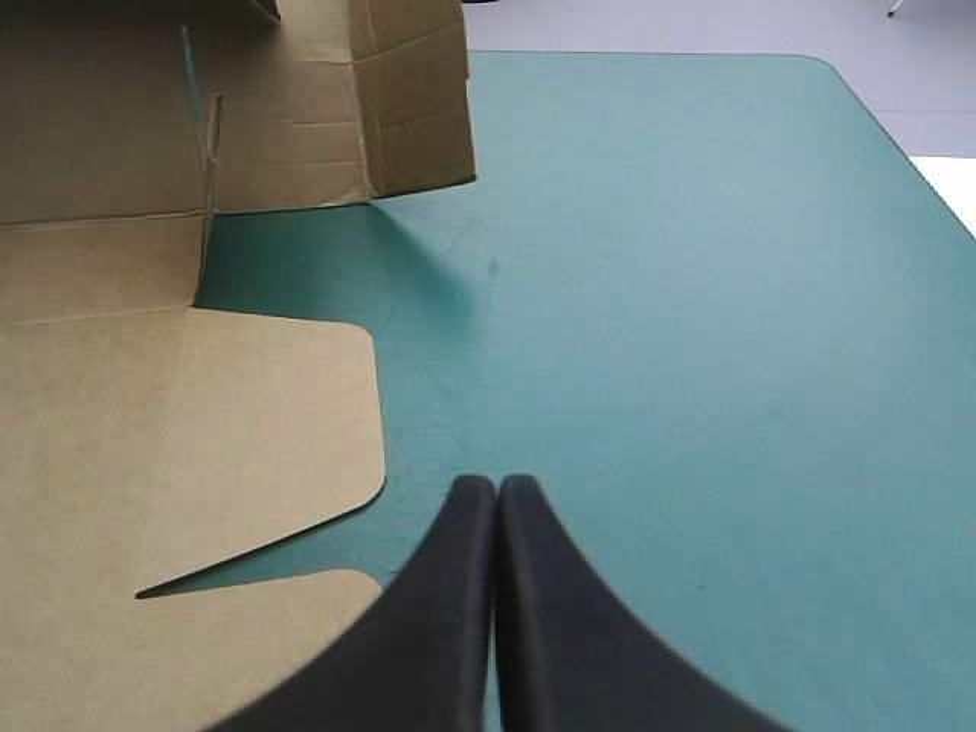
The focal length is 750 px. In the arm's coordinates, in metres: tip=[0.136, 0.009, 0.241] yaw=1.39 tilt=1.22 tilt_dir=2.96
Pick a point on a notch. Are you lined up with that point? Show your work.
Notch: pixel (229, 572)
Going straight down, the gripper lands: below the picture
Error right in the picture: about -0.099 m
Error up in the picture: about 0.091 m
Picture right, in the arm's axes = (cos(yaw), sin(yaw)) = (cos(1.39), sin(1.39)) = (0.180, 0.984)
Picture up, in the arm's axes = (-sin(yaw), cos(yaw)) = (-0.984, 0.180)
Move = error right * picture right + error up * picture up = -0.099 * (0.180, 0.984) + 0.091 * (-0.984, 0.180) = (-0.107, -0.081) m
New position = tip + move = (0.136, 0.009) + (-0.107, -0.081) = (0.029, -0.072) m
Distance to move = sqrt((-0.107)^2 + (-0.081)^2) = 0.134 m
Lined up (within 0.02 m)? 0.134 >= 0.02, so no
